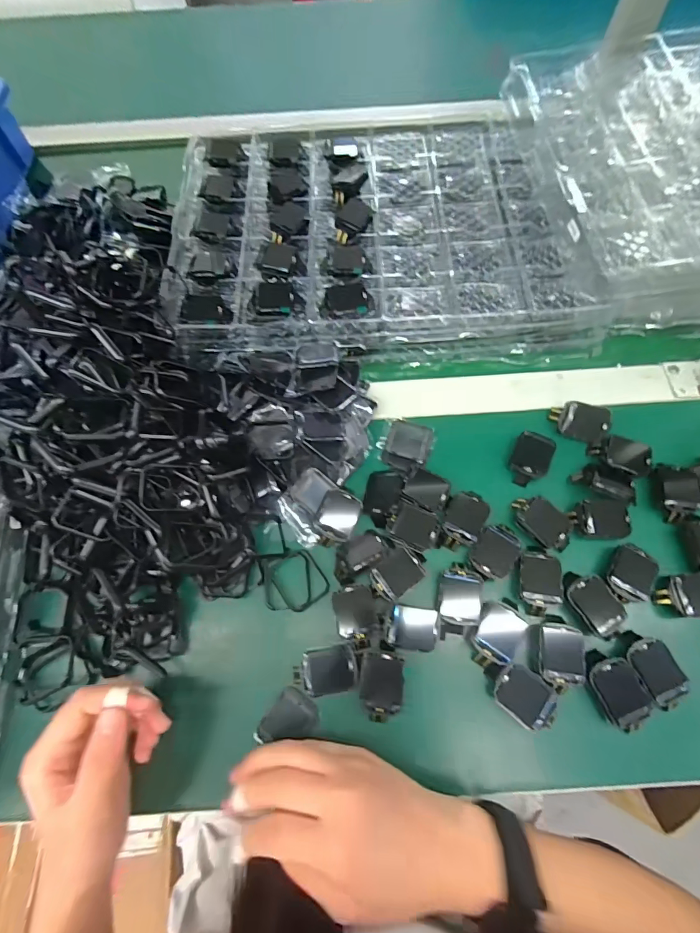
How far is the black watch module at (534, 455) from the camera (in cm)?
36.7
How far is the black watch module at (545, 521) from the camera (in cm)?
34.4
